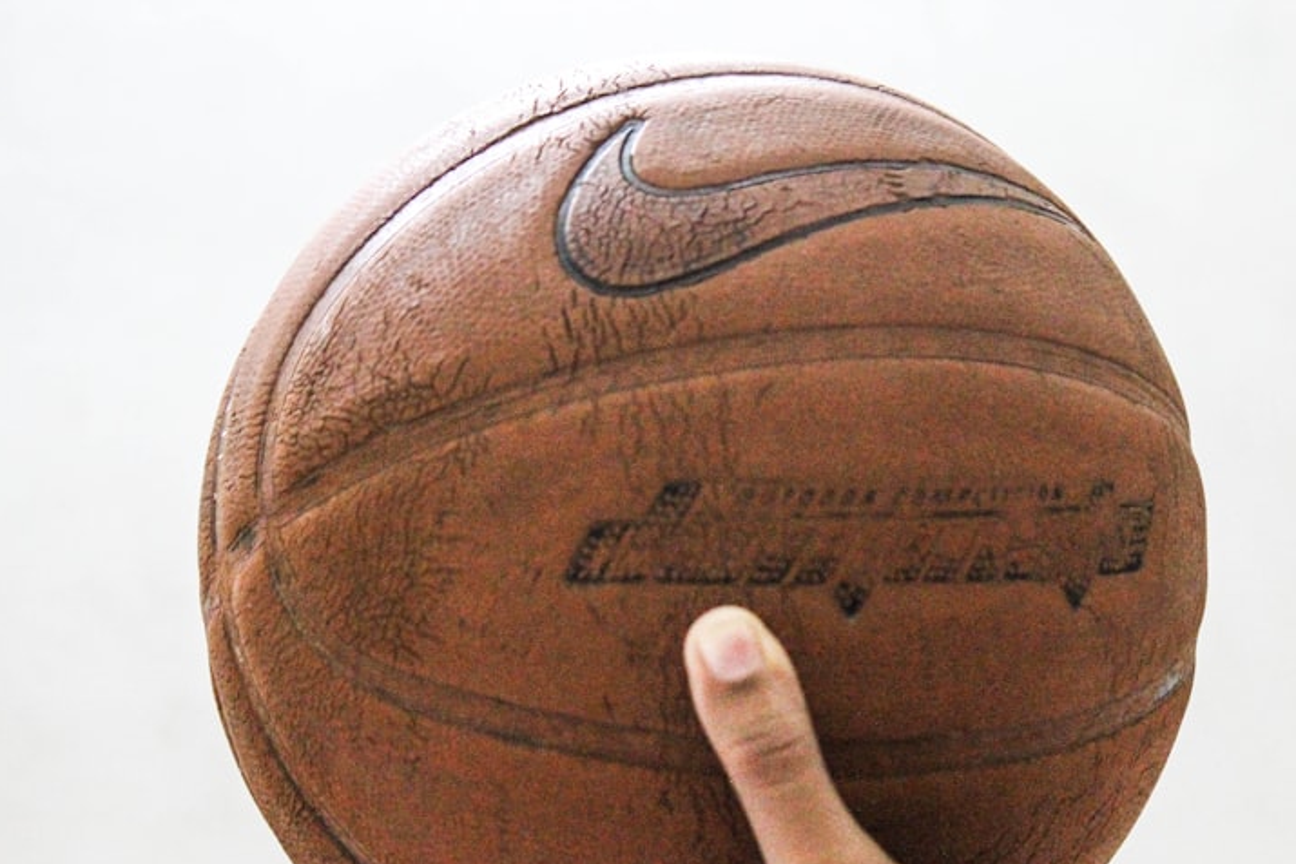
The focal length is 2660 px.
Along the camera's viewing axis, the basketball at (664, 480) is 24 inches out.
